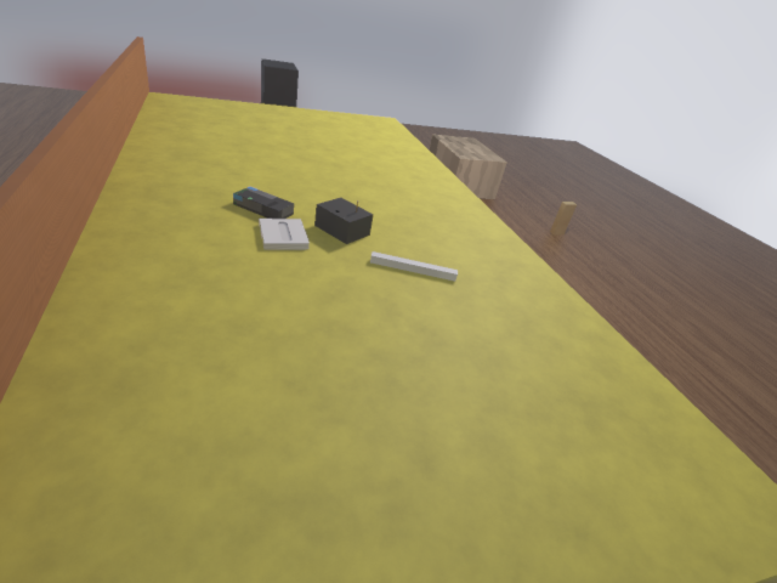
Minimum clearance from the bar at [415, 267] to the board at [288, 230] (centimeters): 13.4 centimeters
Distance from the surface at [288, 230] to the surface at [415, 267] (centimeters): 29.4 centimeters
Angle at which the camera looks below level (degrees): 34°
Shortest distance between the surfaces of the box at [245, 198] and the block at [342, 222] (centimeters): 6.7 centimeters
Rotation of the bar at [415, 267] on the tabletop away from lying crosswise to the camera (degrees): 8°
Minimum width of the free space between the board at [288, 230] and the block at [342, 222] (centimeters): 3.2 centimeters
